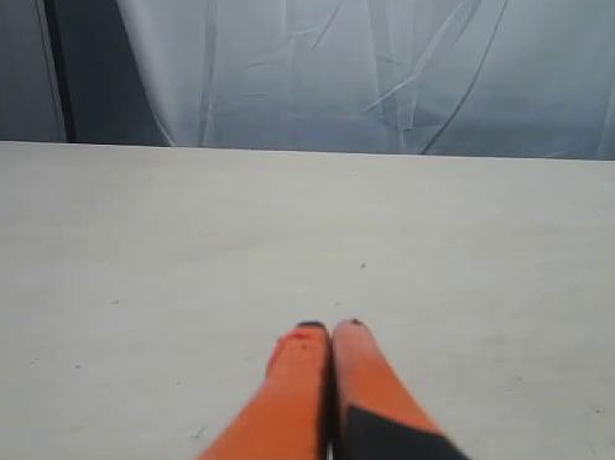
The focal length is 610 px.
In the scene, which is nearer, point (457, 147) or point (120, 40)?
point (457, 147)

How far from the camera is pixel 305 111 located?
2.566 feet

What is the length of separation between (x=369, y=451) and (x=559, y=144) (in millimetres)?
798

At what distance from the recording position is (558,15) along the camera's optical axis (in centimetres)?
70.8

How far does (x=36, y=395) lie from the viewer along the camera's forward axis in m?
0.378

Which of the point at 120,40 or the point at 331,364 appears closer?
the point at 331,364

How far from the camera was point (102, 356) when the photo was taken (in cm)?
40.8

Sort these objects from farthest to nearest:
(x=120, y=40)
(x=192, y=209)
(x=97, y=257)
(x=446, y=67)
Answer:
(x=120, y=40), (x=446, y=67), (x=192, y=209), (x=97, y=257)

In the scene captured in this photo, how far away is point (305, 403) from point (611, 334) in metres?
0.420

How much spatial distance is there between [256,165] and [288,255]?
0.188 m

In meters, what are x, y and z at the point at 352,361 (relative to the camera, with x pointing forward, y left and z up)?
(0.099, -0.007, -0.021)

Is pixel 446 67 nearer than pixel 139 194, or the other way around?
pixel 139 194

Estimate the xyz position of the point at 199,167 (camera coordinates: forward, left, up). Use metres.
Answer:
(0.664, 0.117, 0.068)

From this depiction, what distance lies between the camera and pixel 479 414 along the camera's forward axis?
14.69 inches

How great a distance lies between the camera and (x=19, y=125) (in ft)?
3.523

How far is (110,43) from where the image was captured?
998 mm

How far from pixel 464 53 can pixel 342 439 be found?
71.1 cm

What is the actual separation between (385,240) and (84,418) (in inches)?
11.21

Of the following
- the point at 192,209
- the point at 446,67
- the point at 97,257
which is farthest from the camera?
the point at 446,67

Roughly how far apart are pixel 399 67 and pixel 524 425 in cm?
49.7

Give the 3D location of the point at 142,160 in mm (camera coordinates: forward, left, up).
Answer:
(675, 181, 77)

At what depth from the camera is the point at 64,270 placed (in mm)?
490

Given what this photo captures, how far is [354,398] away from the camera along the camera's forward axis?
0.088m
